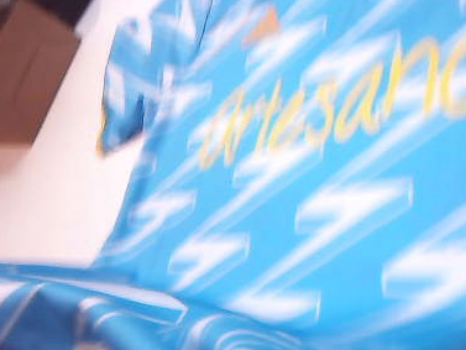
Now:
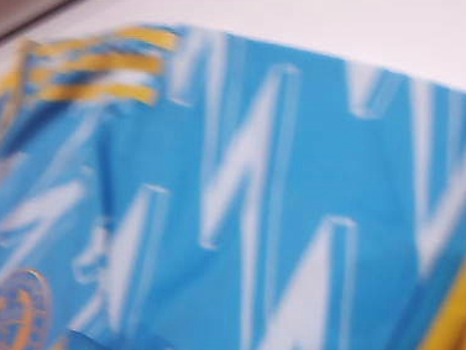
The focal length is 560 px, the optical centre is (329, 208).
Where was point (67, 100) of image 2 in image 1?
out of view
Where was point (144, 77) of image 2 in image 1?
out of view
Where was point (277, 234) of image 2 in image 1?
out of view
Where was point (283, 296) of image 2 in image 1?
out of view
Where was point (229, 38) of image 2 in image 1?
out of view
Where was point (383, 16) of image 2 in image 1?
out of view
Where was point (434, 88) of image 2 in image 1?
out of view
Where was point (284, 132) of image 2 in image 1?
out of view
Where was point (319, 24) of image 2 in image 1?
out of view
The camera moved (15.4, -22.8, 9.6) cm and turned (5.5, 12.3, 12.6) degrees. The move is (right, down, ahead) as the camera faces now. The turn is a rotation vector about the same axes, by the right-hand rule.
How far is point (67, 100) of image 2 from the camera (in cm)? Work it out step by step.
Match in image 1: out of view, so can't triangulate
Depth ≈ 37.6 cm
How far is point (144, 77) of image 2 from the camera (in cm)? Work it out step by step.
Match in image 1: out of view, so can't triangulate
Depth ≈ 34.0 cm
